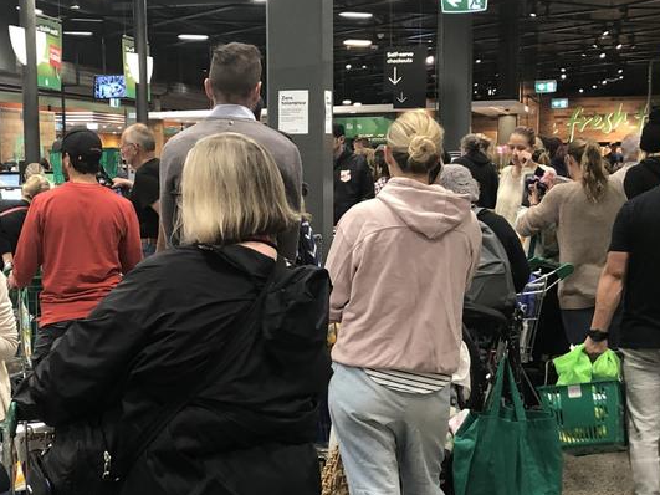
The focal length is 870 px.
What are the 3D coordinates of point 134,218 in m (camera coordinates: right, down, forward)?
(-1.00, -0.15, 4.35)

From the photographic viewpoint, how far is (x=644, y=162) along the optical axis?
6.00 m

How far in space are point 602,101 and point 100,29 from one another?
25.4 m

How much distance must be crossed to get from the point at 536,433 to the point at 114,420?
1930 millimetres

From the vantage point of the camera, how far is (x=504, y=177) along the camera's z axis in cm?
862

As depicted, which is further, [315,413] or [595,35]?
[595,35]

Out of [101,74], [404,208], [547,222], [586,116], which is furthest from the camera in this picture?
[586,116]

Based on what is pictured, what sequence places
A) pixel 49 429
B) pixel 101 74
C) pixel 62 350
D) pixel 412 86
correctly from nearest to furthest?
pixel 62 350, pixel 49 429, pixel 412 86, pixel 101 74

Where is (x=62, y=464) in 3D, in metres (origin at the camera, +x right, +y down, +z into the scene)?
(-0.56, 0.45, 1.80)

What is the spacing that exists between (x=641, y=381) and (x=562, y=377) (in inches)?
15.4

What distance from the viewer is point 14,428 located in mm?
2279

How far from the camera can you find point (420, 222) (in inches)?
118

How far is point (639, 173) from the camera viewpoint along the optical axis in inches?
232

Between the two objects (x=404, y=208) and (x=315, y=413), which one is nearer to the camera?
(x=315, y=413)

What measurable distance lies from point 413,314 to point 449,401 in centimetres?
35

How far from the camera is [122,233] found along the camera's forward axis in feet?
14.1

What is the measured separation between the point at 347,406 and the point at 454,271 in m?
0.59

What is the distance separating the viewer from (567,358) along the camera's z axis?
14.8ft

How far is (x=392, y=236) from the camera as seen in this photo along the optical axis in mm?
3004

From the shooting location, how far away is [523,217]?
6005 mm

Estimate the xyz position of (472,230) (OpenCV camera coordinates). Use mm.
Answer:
(492, -65, 3149)

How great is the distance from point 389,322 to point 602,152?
3.11m

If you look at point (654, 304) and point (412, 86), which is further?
point (412, 86)
